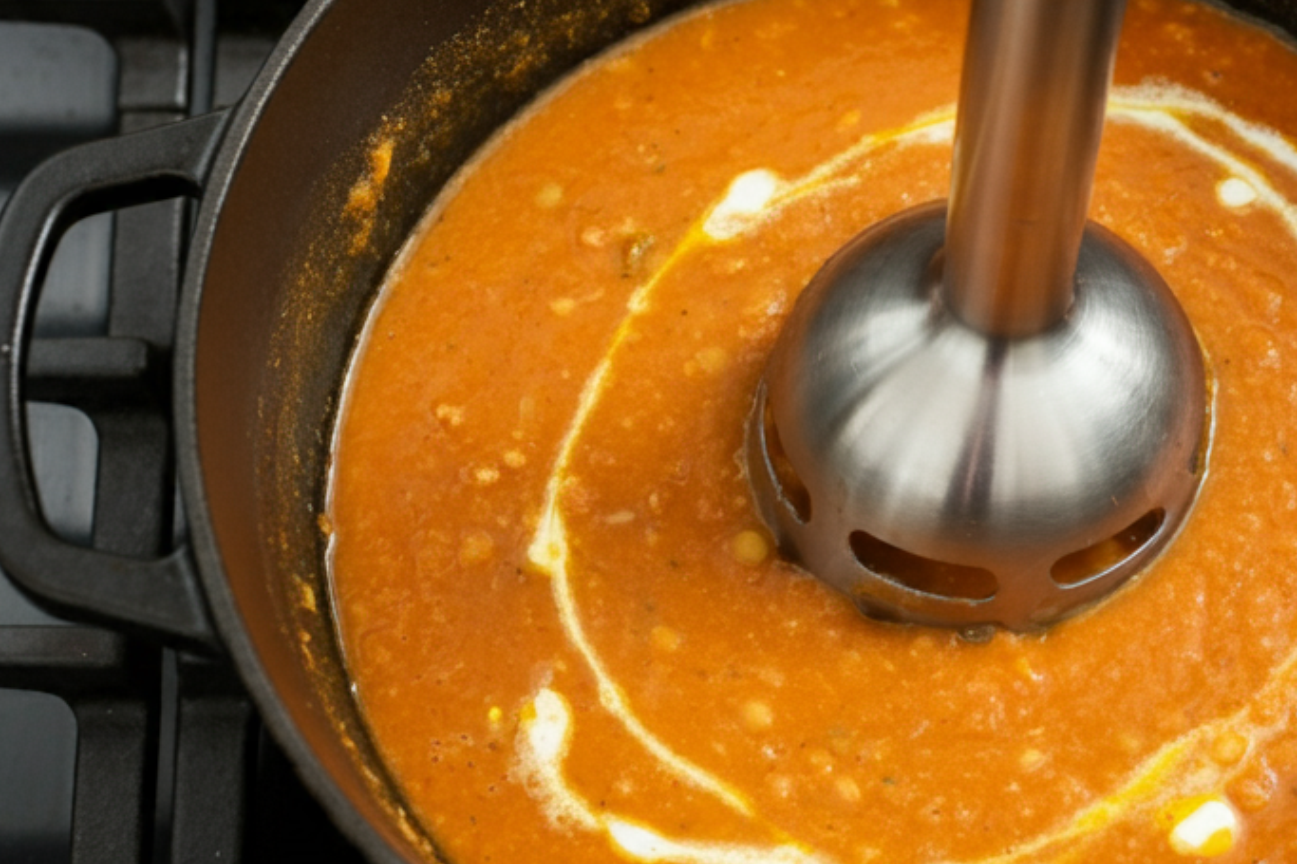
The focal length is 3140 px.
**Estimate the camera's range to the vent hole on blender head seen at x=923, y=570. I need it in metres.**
0.559 m

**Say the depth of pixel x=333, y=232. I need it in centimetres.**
58.7 cm

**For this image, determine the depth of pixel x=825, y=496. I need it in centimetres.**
54.6 cm

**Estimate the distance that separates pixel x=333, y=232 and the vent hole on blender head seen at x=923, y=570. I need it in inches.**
5.1 in

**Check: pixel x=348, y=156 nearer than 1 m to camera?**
Yes

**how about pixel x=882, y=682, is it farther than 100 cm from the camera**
No

